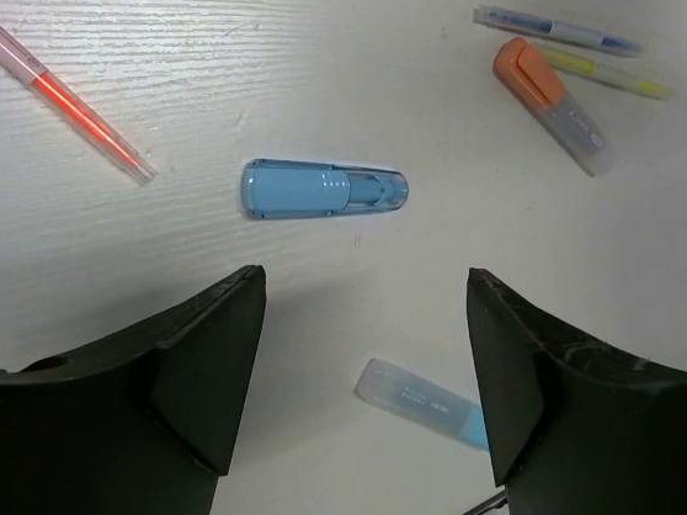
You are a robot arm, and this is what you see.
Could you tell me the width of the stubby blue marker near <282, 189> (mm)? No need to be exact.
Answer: 25 mm
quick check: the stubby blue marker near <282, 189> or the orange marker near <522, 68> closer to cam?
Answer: The stubby blue marker
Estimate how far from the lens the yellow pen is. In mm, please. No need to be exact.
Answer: 301 mm
